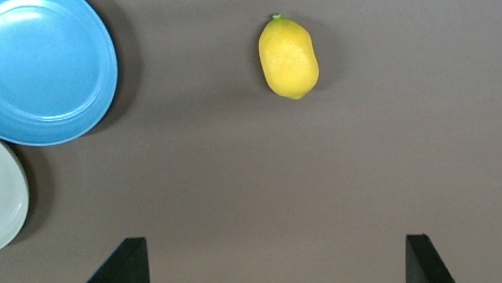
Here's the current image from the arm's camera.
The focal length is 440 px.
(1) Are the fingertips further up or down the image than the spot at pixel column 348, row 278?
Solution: The fingertips are further up in the image.
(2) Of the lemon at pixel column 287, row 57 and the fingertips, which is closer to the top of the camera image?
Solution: The lemon at pixel column 287, row 57 is closer to the top edge than the fingertips.
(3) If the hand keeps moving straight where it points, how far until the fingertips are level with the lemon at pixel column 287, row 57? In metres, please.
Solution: The lemon at pixel column 287, row 57: 0.291 meters.
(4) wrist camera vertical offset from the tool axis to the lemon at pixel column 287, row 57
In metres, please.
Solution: 0.052 meters up in the wrist view.
